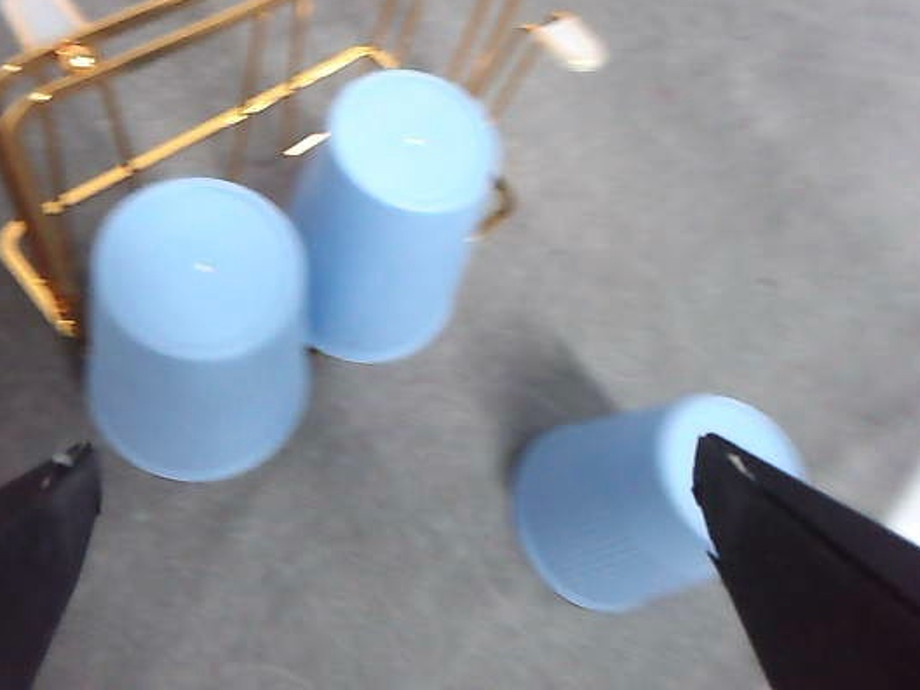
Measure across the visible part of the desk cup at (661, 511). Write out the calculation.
Real span ≈ 6.8 cm
Endpoints: (639, 409), (679, 589)
Span in the image = sqrt((679 - 639)^2 + (589 - 409)^2) = 184 px
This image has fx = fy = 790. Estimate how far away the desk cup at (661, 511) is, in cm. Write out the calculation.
Depth = focal length * real span / span in the image = 790 * 6.8 / 184 = 29.2 cm
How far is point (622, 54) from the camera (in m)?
0.52
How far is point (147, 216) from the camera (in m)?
0.22
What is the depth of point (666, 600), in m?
0.37
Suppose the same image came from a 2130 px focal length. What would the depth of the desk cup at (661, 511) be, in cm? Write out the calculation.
Depth = focal length * real span / span in the image = 2130 * 6.8 / 184 = 78.7 cm
